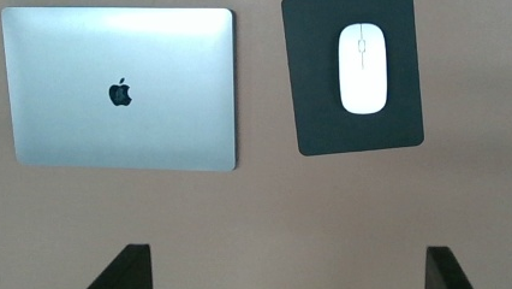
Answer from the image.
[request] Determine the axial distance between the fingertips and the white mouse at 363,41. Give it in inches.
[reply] 16.4 in.
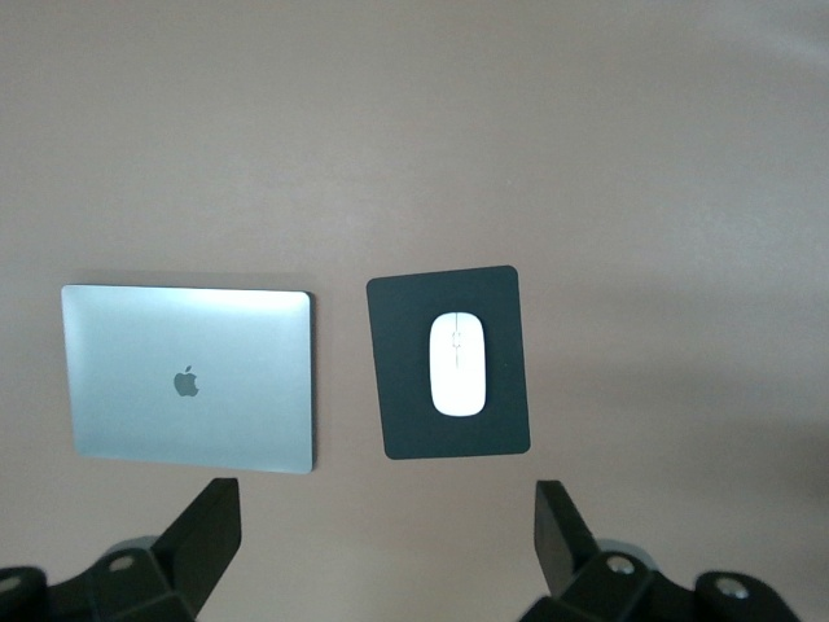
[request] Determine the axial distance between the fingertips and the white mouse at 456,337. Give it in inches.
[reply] 14.4 in.
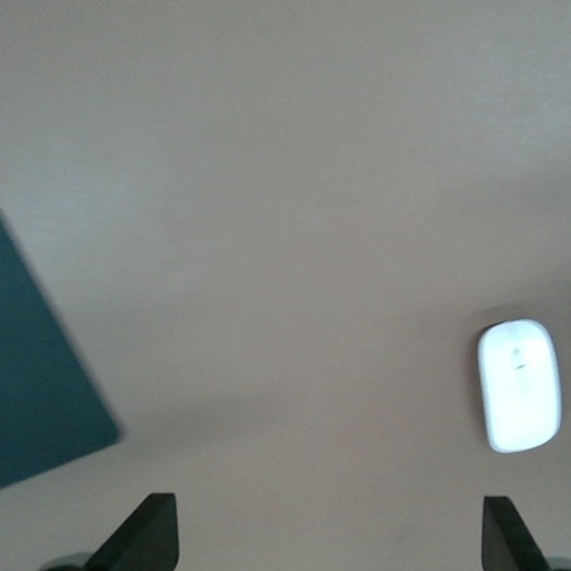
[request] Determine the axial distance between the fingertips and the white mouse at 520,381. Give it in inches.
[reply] 9.6 in.
